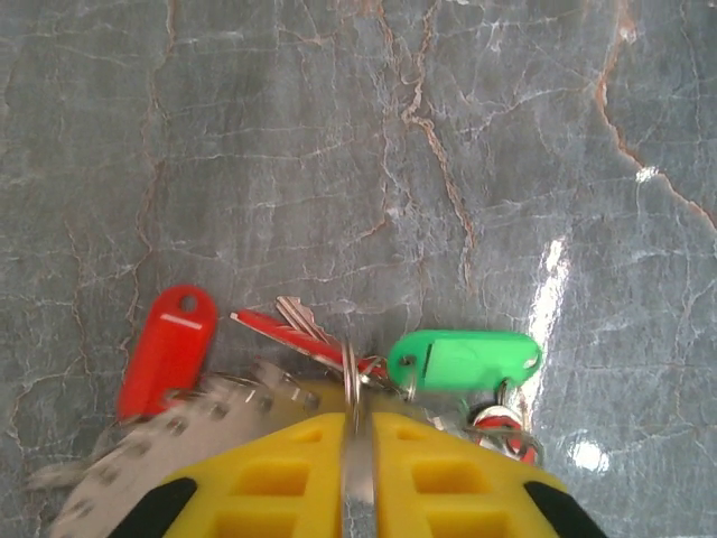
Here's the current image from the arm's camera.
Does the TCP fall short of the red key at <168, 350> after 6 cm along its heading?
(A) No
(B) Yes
(A) No
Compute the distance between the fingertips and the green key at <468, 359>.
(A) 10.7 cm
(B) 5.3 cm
(B) 5.3 cm
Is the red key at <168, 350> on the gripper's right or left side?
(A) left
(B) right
(A) left
